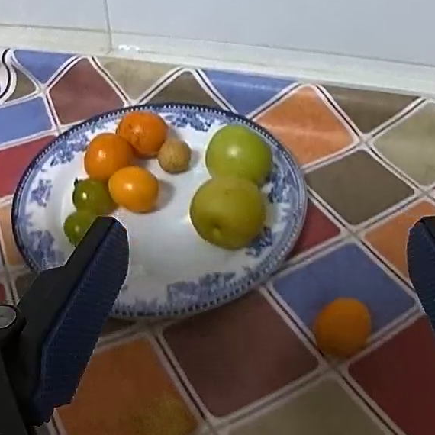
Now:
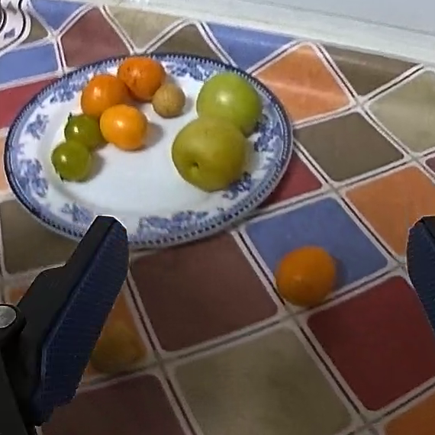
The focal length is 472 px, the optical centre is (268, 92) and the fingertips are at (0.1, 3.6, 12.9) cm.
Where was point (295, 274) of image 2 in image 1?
[331, 327]
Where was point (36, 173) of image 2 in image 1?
[49, 245]
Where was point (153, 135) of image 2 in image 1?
[164, 195]
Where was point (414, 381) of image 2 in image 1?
out of view
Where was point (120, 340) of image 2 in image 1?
[169, 413]
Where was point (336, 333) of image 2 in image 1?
[377, 378]
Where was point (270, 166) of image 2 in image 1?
[288, 218]
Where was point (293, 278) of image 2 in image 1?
[330, 331]
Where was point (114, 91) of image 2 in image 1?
[119, 152]
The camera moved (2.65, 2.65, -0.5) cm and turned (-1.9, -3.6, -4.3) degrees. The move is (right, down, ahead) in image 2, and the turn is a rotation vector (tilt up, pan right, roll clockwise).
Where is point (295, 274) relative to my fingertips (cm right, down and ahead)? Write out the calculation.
In image 1: (331, 327)
Lens distortion: too large to triangulate
Estimated depth ~ 23.8 cm
Right of the camera ~ 1.4 cm
Down from the camera ~ 9.7 cm
Offset = (right, down, depth) - fingertips = (1.4, 9.7, 23.8) - (0.1, 3.6, 12.9) = (1.3, 6.1, 10.9) cm
Between the fingers? no
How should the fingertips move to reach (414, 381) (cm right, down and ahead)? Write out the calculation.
In image 1: out of view, so can't triangulate
Estimated depth ~ 20.5 cm
Right of the camera ~ 7.7 cm
Down from the camera ~ 15.2 cm
Offset = (right, down, depth) - fingertips = (7.7, 15.2, 20.5) - (0.1, 3.6, 12.9) = (7.6, 11.6, 7.6) cm
Between the fingers? no
